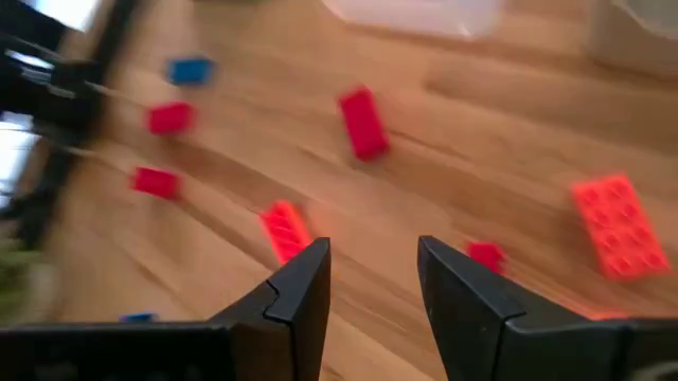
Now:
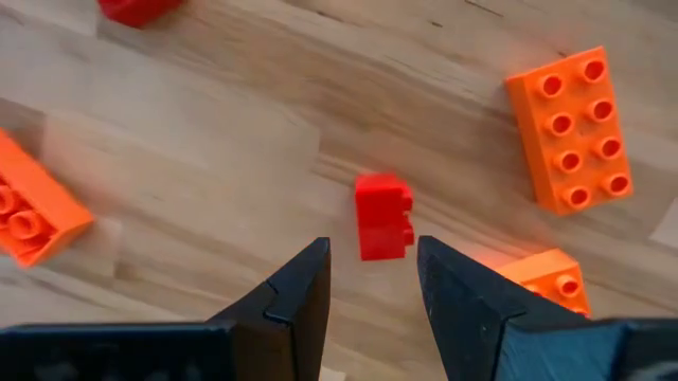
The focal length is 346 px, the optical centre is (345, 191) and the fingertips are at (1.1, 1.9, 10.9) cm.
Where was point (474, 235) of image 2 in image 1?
[553, 293]
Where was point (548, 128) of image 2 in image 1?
[595, 220]
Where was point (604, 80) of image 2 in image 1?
[627, 192]
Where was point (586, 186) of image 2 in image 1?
[628, 259]
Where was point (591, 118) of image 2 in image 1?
[623, 215]
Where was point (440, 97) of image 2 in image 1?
[527, 202]
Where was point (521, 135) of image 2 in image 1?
[584, 227]
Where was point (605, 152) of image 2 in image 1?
[638, 237]
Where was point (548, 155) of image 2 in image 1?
[597, 237]
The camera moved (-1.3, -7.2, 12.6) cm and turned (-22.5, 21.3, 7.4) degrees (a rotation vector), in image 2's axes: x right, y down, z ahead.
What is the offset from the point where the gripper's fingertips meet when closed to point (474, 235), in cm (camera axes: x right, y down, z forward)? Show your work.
Match in image 1: (553, 293)
Lens distortion: small
With the camera's turn undone = (553, 293) rotated by (22.5, -21.3, -7.4) degrees = (402, 133)
Disparity in y = 133 - 235 = -102 px
Pixels from centre = 133 - 191 = -58 px
Depth = (focal length * move down - pixels from centre * move ahead) / disparity = (346 * (-7.2) - (-58) * 12.6) / (-102) = (-2491.2 - (-730.8)) / (-102) = -1760.4 / (-102) = 17.3 cm
Right of the camera = (x - centre x) * depth / focal length = (474 - 345) * 17.3 / 346 = 6.5 cm
Down from the camera = (y - centre y) * depth / focal length = (235 - 191) * 17.3 / 346 = 2.2 cm
Offset = (right, down, depth) - fingertips = (6.5, 2.2, 17.3) - (1.1, 1.9, 10.9) = (5.4, 0.3, 6.4) cm
Is that point where the fingertips would close? no
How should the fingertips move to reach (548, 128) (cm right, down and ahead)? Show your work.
Match in image 1: (595, 220)
Lens distortion: small
With the camera's turn undone = (595, 220) rotated by (22.5, -21.3, -7.4) degrees = (435, 64)
Disparity in x = 435 - 548 = -113 px
Pixels from centre = 435 - 345 = 90 px
Depth = (focal length * move right - pixels from centre * move ahead) / disparity = (346 * (-1.3) - 90 * 12.6) / (-113) = (-449.8 - 1134) / (-113) = -1583.8 / (-113) = 14.0 cm
Right of the camera = (x - centre x) * depth / focal length = (548 - 345) * 14.0 / 346 = 8.2 cm
Down from the camera = (y - centre y) * depth / focal length = (128 - 191) * 14.0 / 346 = -2.5 cm
Offset = (right, down, depth) - fingertips = (8.2, -2.5, 14.0) - (1.1, 1.9, 10.9) = (7.1, -4.4, 3.1) cm
Is that point where the fingertips would close? no
